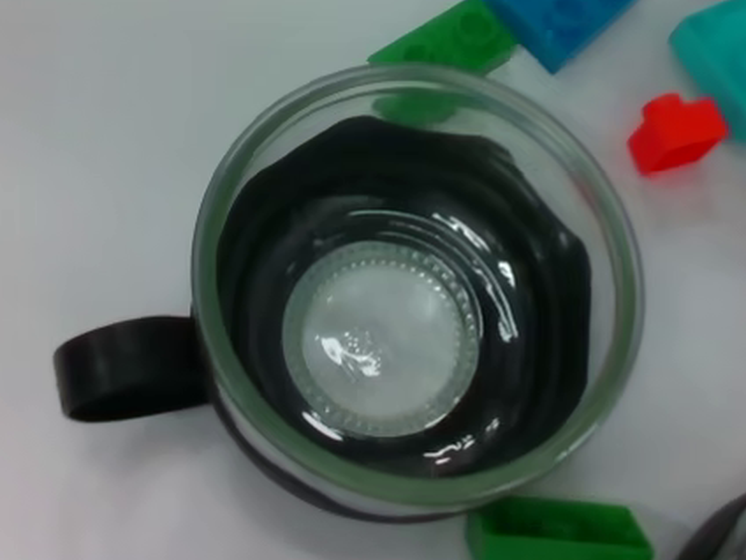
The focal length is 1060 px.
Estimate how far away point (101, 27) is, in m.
0.23
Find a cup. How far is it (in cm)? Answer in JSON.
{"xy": [412, 330], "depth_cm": 21.9}
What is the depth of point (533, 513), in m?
0.20
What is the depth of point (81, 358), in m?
0.18
